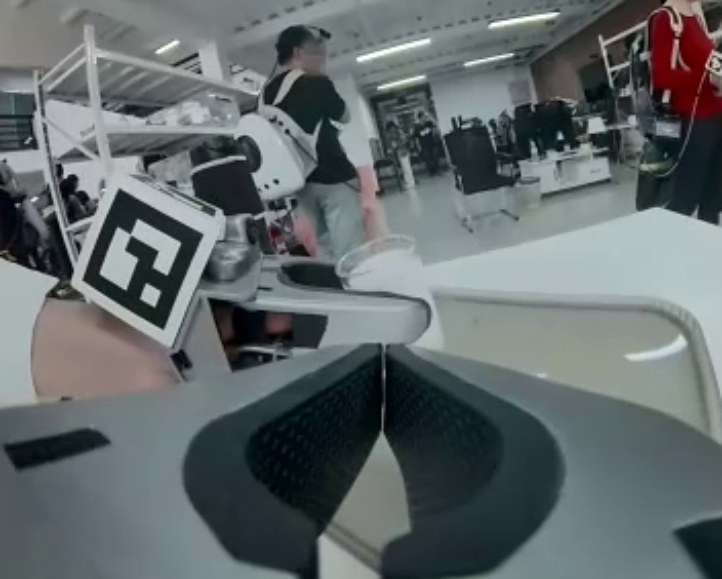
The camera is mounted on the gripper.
How far is the cup near (392, 278) from me, looking through this camera, in m?
0.20 m
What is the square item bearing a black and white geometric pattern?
A fiducial marker
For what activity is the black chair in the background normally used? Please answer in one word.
Sitting
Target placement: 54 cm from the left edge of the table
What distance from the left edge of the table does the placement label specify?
The label specifies 54 cm from the left edge of the table.
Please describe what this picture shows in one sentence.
The picture shows a pair of closed gripper jaws in front of another gripper bearing a square marker, with a white table, a tray, shelving and people in a large indoor workspace.
Depth to the point at (456, 157), please. I need it in m.
2.60 m
